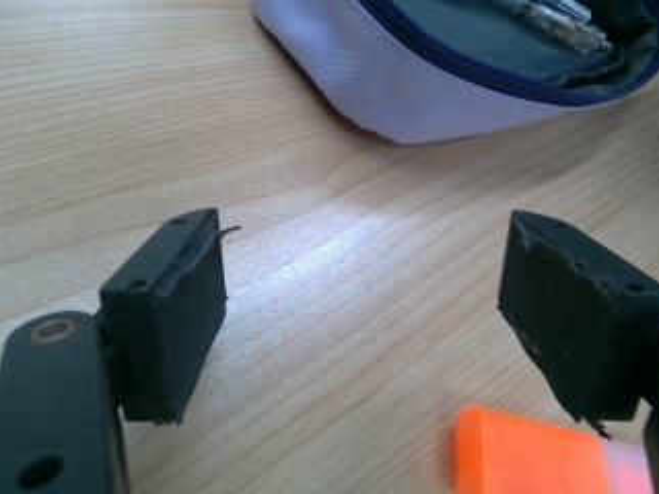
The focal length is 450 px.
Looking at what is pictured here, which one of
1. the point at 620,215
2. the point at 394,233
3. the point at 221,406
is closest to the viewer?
the point at 221,406

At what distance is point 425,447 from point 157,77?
14.6cm

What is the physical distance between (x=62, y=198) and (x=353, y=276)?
8.6 centimetres

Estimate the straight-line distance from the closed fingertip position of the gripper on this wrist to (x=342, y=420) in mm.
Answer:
52

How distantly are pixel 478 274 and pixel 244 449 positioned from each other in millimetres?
98

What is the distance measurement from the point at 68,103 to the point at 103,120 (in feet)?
0.037

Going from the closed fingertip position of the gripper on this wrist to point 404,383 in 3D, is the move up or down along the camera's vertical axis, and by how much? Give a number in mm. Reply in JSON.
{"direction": "down", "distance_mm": 45}

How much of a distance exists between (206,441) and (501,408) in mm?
88

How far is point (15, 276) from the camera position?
0.359 feet

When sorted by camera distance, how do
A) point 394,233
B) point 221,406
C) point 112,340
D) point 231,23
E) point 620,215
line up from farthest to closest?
point 620,215
point 231,23
point 394,233
point 221,406
point 112,340

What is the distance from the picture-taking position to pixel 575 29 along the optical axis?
0.245 m

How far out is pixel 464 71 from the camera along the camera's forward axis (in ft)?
0.460

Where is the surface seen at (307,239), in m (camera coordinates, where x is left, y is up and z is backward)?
(0.007, 0.002, -0.142)

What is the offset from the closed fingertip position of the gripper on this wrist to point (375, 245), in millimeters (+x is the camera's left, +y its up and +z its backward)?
(-9, -4, -42)

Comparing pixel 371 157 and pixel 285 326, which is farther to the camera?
pixel 371 157

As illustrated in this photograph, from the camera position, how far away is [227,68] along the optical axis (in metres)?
0.166

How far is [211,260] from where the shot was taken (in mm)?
91

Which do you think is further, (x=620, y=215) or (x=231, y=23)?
(x=620, y=215)

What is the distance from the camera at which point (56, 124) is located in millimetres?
133

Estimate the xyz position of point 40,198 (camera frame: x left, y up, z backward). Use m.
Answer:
(0.078, 0.013, -0.121)

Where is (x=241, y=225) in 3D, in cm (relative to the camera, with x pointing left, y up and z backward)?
(2.7, 0.7, -13.7)

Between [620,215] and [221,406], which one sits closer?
[221,406]

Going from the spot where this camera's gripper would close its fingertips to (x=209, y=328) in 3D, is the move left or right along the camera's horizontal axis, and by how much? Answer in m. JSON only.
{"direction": "left", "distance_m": 0.031}

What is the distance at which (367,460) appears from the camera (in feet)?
0.382

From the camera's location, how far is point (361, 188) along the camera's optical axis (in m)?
0.160

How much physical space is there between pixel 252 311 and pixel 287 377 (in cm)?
2.0

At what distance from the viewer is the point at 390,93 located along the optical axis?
0.490ft
